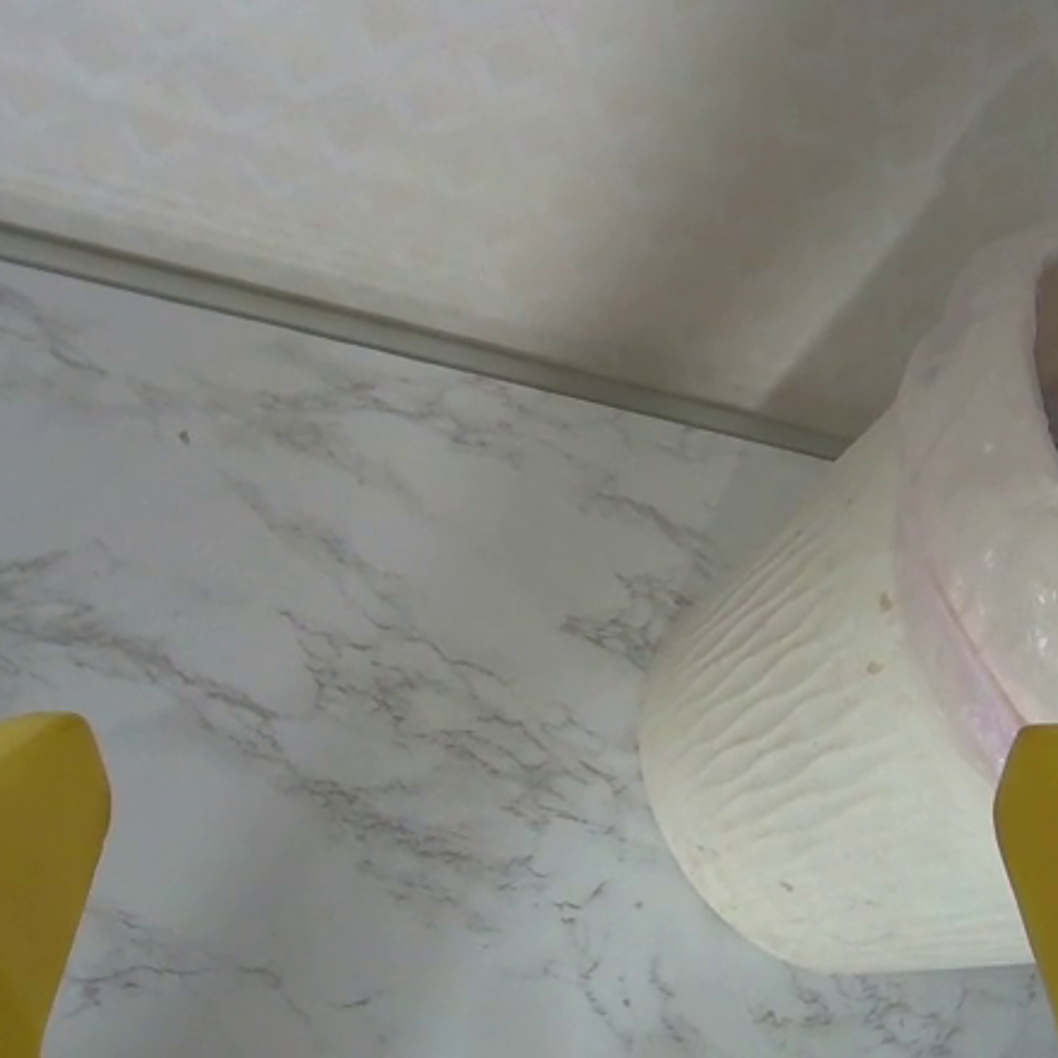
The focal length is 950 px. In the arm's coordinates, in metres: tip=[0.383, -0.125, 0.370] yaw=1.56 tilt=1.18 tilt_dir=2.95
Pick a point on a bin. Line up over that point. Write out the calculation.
Bin: pixel (943, 606)
Spot straight below the gripper: (175, 1045)
Error right in the picture ≈ 0.186 m
Error up in the picture ≈ 0.114 m
Picture right, in the arm's axes = (cos(yaw), sin(yaw)) = (cos(1.56), sin(1.56)) = (0.011, 1.000)
Picture up, in the arm's axes = (-sin(yaw), cos(yaw)) = (-1.000, 0.011)
Move = error right * picture right + error up * picture up = 0.186 * (0.011, 1.000) + 0.114 * (-1.000, 0.011) = (-0.112, 0.187) m
Goal = tip + move = (0.383, -0.125) + (-0.112, 0.187) = (0.271, 0.062) m
Length of the move = sqrt((-0.112)^2 + 0.187^2) = 0.218 m
Lined up before moving (within 0.02 m)? 0.218 >= 0.02, so no
